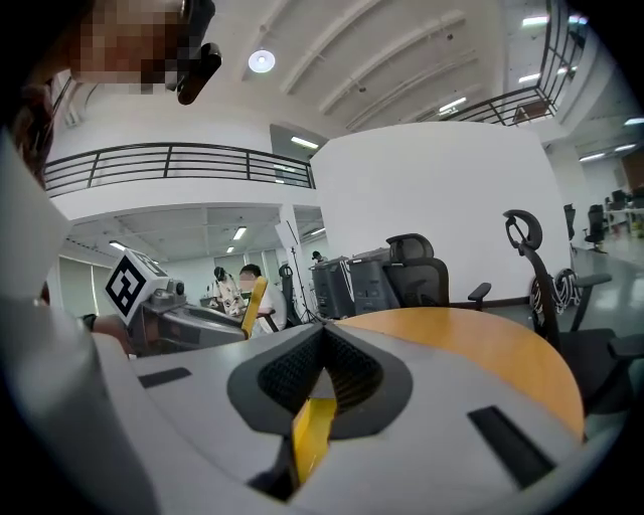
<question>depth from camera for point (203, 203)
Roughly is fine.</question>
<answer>7 feet.</answer>
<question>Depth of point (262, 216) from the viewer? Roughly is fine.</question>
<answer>It's roughly 13 feet from the lens.</answer>
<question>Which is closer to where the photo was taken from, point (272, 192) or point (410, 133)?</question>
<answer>Point (410, 133), I think.</answer>
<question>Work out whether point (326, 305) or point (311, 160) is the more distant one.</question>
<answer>Point (311, 160).</answer>
